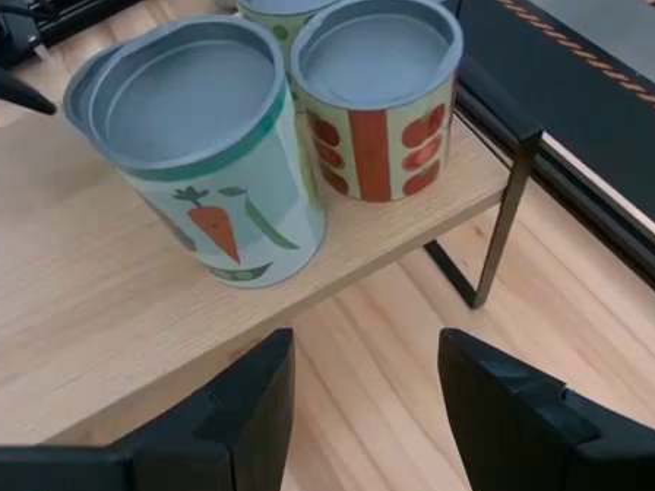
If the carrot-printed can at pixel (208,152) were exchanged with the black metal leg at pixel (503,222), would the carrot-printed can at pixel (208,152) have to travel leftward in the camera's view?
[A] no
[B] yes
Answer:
A
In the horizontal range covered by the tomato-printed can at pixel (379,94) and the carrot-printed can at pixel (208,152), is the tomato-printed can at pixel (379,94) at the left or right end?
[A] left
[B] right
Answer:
B
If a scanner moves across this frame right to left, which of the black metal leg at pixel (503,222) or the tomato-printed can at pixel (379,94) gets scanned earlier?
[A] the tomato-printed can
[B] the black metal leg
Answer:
B
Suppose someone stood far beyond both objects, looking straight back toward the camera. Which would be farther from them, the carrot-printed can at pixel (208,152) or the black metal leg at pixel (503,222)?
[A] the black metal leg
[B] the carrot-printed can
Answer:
B
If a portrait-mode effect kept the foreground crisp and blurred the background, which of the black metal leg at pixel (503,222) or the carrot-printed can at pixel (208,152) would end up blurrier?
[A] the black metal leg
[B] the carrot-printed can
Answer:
A
